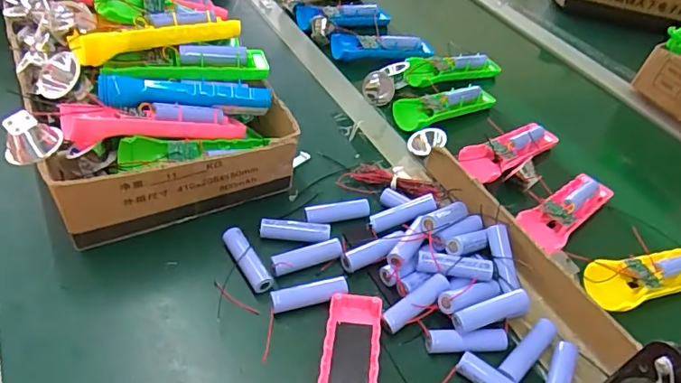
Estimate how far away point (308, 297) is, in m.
0.42
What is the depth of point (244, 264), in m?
0.44
